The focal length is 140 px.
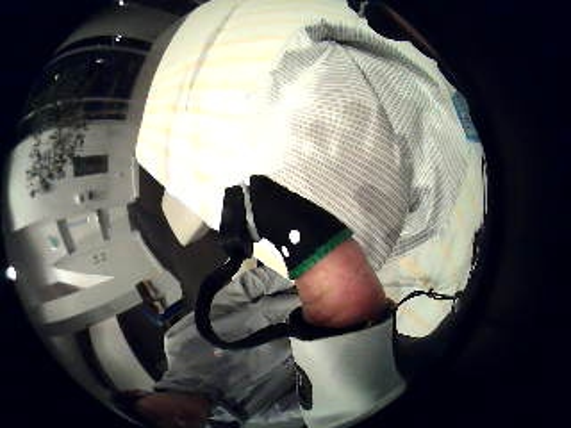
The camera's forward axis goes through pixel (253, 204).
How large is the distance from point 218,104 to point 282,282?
54.5cm

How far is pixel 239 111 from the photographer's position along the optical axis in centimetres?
20.8

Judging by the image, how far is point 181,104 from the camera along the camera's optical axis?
0.290 m

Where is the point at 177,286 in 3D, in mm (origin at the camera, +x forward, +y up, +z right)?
(2149, -1546, -1427)

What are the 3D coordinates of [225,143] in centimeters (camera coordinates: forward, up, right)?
(23.9, 11.3, -5.1)

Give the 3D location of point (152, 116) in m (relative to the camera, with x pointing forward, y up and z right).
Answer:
(0.389, 0.334, -0.382)

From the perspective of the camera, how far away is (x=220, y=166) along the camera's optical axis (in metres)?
0.256

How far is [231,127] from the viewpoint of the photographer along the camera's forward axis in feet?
0.744

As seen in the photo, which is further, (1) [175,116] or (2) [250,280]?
(2) [250,280]

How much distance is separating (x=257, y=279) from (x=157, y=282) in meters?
2.608

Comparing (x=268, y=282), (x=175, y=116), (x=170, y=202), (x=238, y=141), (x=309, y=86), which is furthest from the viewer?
(x=170, y=202)

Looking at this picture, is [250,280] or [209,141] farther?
[250,280]

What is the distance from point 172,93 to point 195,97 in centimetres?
14.9

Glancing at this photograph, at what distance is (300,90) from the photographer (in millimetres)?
133

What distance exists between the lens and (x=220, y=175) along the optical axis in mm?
260

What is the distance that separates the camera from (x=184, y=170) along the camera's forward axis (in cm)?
31.8

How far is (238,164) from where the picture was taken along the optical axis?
0.768 ft

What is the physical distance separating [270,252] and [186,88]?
44.8 centimetres

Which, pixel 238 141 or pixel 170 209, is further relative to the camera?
pixel 170 209

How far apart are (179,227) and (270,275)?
87.8 cm

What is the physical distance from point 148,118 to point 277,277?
31.13 inches

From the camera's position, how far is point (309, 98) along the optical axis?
13.0cm

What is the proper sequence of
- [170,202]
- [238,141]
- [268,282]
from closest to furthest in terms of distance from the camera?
[238,141]
[268,282]
[170,202]
